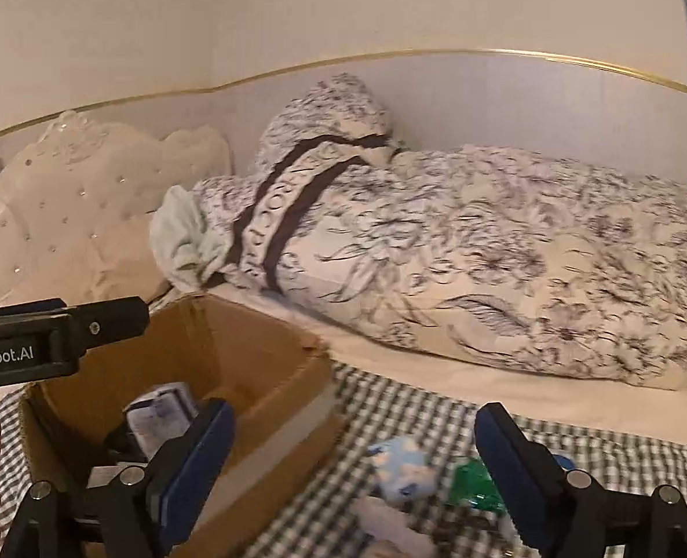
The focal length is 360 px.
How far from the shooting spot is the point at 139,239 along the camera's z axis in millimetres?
765

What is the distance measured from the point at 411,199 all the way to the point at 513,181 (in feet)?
0.73

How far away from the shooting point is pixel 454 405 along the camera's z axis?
416 millimetres

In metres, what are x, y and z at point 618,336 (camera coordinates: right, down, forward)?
(0.373, 0.070, 0.376)

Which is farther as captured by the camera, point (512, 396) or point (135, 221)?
point (135, 221)

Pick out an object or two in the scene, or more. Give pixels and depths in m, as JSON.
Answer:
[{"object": "green wrapper", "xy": [472, 482], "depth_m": 0.296}, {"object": "blue-white tissue pack", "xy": [407, 468], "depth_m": 0.315}]

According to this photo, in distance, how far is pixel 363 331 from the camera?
545 millimetres

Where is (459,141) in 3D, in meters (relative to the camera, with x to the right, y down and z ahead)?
(0.384, -0.470, 1.100)

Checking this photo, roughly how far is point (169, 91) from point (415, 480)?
1831 mm

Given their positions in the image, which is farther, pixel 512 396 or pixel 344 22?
pixel 344 22

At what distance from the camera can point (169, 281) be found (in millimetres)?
757

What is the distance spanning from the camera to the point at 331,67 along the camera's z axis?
1248 mm

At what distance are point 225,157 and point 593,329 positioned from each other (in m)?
1.76

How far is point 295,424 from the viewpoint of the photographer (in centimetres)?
27.7

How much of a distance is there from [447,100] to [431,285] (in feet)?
2.87

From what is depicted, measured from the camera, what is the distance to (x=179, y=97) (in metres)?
1.48

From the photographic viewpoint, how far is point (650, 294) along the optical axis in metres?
0.38

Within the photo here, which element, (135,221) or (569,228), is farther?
(135,221)
